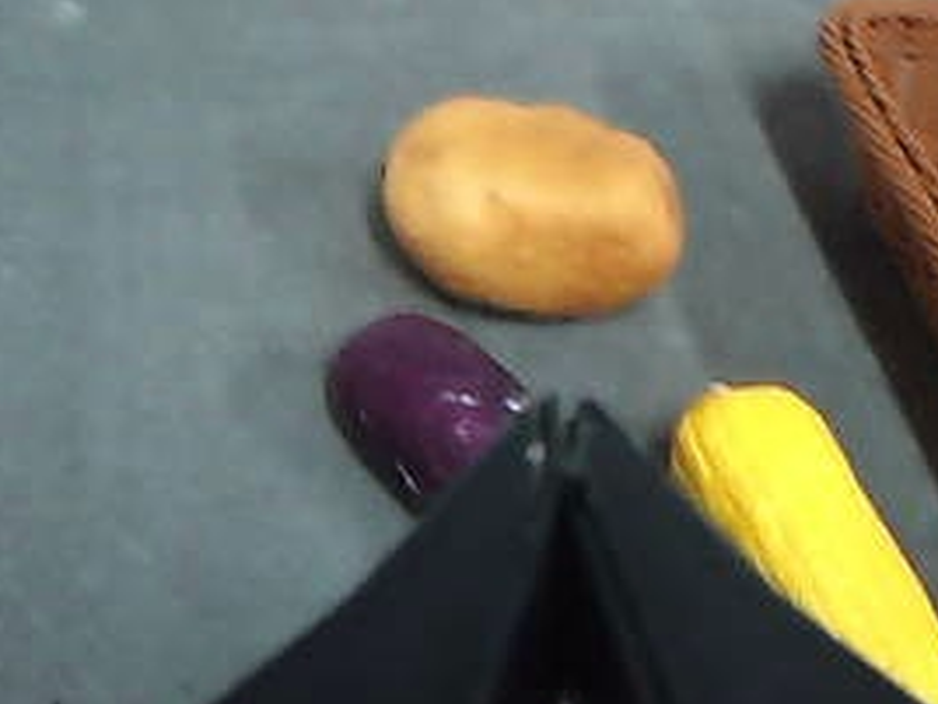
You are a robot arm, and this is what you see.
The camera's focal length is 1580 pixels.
If the potato @ (530, 208) and the yellow bumpy vegetable @ (764, 471) got mixed up and traded places, where would the potato @ (530, 208) sit relative to the yellow bumpy vegetable @ (764, 471) afterward, right or left?
A. left
B. right
B.

Looking from the camera, where would a wedge on the potato @ (530, 208) stop it from drifting sideways into the yellow bumpy vegetable @ (764, 471), left or right?
A. right
B. left
A.

